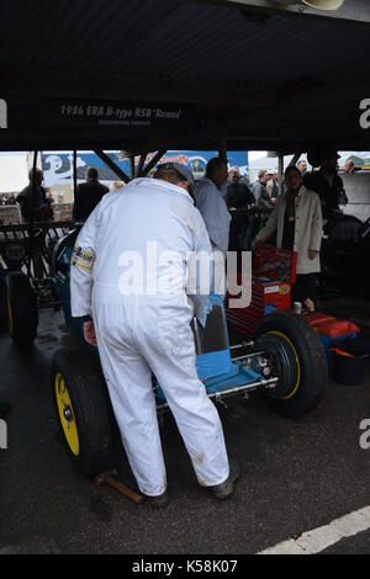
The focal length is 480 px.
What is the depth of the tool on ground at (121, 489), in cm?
276.4
